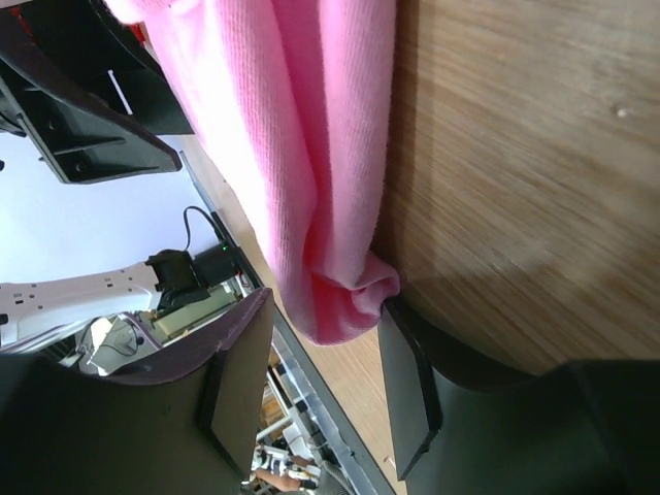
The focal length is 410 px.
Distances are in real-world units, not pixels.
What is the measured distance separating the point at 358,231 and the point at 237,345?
0.138ft

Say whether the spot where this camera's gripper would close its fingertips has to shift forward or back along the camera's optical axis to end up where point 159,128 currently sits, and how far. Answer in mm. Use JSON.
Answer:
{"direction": "forward", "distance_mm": 157}

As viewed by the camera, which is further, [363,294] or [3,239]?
[3,239]

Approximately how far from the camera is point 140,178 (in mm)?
860

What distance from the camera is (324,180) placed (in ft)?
0.357

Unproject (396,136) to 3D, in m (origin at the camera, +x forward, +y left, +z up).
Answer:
(0.094, -0.015, 0.026)

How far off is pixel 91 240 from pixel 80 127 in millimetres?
730

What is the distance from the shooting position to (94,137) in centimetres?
25.4

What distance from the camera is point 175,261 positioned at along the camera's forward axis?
2.135 ft

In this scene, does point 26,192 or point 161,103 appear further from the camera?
point 26,192

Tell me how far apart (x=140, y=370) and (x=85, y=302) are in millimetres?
564

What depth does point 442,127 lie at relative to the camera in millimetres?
78

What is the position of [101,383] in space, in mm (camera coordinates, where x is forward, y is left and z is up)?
(44, 25, -15)

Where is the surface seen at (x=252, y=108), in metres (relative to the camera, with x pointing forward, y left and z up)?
(0.091, 0.018, 0.031)

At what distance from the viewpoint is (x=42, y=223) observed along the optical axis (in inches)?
31.62

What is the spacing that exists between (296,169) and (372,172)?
0.020 metres

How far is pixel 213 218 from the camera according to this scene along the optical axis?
75.7 centimetres

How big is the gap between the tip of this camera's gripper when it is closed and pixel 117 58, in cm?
24.6

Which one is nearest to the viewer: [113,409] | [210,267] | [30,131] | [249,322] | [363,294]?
[113,409]

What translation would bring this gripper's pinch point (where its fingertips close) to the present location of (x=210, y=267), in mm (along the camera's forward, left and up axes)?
(516, 196, -16)

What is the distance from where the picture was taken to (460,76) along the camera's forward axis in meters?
0.067

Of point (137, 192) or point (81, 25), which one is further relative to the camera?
point (137, 192)

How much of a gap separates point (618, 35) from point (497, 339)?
69mm

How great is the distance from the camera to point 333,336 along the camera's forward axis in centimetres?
14.2

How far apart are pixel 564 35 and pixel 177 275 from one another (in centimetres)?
65.1

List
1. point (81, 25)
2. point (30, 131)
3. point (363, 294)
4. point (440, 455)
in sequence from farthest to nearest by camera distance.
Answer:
point (81, 25) → point (30, 131) → point (363, 294) → point (440, 455)

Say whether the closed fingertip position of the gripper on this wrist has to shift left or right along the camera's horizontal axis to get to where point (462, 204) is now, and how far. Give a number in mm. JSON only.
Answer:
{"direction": "right", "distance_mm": 30}
